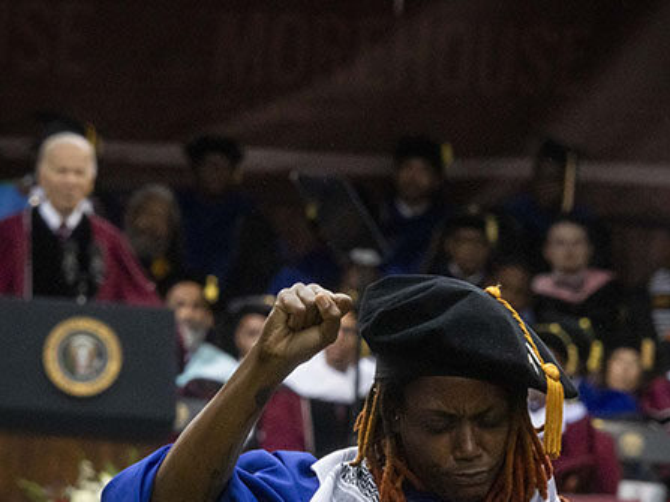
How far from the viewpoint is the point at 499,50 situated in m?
19.3

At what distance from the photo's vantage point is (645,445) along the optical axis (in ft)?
47.8

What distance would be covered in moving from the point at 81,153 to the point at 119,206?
5.06 meters

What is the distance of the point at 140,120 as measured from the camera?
19.6 metres

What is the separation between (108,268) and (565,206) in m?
5.08

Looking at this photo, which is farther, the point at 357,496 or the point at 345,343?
the point at 345,343

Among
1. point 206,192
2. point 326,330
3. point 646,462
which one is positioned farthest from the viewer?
point 206,192

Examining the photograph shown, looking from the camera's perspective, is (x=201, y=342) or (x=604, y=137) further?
(x=604, y=137)

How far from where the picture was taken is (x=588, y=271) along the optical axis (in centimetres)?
1754

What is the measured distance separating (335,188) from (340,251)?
10.7 inches

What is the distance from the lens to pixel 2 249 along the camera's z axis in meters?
13.7

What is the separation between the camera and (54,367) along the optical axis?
11322 mm

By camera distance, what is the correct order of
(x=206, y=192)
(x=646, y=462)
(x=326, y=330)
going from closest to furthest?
(x=326, y=330)
(x=646, y=462)
(x=206, y=192)

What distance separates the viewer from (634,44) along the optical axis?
62.2ft

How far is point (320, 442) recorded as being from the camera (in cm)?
1478

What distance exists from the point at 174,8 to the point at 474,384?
48.8 feet

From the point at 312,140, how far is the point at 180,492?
48.9ft

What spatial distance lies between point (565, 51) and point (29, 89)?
312 cm

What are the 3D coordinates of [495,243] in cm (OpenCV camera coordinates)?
(84, -4, 1728)

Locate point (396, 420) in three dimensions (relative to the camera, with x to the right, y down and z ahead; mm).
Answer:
(90, 247, 4837)

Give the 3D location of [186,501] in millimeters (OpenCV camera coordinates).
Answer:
(-210, 354, 4684)

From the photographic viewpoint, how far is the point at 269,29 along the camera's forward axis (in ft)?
63.6

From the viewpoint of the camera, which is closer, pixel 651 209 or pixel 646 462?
pixel 646 462
